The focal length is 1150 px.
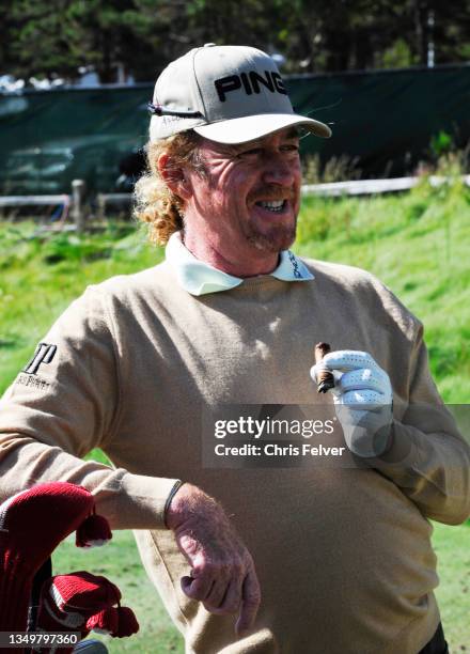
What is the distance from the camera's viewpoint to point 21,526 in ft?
5.90

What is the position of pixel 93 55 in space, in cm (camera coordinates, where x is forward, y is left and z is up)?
(3388, 416, 800)

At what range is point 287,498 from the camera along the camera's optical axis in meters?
2.28

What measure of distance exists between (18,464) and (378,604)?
779 mm

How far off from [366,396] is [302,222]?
7127mm

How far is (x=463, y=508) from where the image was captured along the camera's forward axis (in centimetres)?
245

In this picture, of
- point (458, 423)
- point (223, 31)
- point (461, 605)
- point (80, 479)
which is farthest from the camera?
point (223, 31)

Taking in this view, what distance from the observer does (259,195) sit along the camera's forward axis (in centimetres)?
245

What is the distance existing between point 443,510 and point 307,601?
0.37 metres

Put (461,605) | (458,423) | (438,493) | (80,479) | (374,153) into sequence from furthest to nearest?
(374,153) > (461,605) > (458,423) > (438,493) > (80,479)

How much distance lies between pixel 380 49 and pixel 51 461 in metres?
38.5

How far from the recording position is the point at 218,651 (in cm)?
230

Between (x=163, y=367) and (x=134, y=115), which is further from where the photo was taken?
(x=134, y=115)

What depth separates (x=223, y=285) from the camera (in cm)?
243

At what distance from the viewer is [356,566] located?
7.52 feet

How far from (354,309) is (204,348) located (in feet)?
1.23

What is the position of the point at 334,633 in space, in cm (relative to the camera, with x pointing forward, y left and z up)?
(226, -20, -60)

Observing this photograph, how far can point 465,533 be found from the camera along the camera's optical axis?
481 cm

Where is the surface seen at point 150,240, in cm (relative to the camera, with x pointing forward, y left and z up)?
(284, 21, 21)

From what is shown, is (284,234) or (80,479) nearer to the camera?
(80,479)

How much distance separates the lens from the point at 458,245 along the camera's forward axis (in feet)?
27.8

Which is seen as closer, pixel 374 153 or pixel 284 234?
pixel 284 234

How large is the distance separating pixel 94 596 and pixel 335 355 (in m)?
0.68
